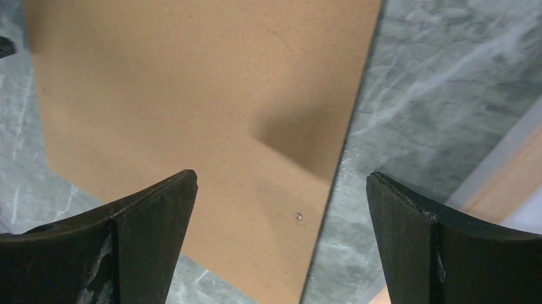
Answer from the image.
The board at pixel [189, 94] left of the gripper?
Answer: yep
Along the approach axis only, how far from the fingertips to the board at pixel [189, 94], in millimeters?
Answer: ~69 millimeters
